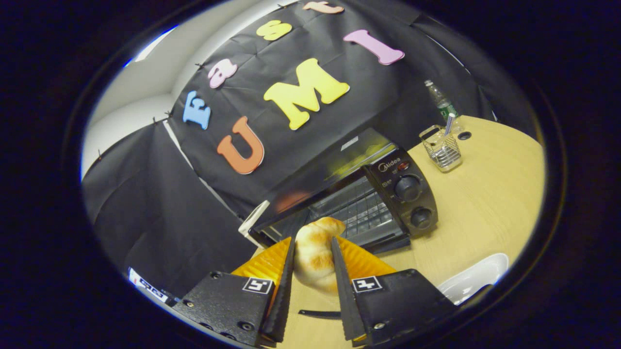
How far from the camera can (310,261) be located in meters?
0.11

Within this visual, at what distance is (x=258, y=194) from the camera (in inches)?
34.98

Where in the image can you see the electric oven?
(359, 204)

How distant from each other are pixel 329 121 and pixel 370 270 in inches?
26.38

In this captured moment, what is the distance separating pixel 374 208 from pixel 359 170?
16.8 cm

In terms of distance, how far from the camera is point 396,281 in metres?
0.06

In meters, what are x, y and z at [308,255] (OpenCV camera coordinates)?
(-0.003, 0.073, 0.114)

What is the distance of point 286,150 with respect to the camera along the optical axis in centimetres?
75.0

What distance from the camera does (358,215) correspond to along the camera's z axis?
339 millimetres

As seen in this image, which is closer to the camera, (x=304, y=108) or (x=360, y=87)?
(x=360, y=87)

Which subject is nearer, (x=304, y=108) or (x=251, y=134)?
(x=304, y=108)

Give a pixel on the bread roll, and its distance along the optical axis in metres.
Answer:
[314, 252], 0.116 metres

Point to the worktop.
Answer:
(490, 204)

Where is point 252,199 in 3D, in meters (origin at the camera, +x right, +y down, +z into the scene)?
(-0.371, 0.159, 0.913)

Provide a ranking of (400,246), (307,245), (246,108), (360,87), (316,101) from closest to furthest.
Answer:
(307,245) < (400,246) < (360,87) < (316,101) < (246,108)

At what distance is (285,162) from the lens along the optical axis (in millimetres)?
775

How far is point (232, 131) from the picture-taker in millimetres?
770

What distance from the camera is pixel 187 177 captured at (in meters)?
0.80

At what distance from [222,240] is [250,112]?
0.86 m

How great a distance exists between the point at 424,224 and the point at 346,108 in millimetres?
589
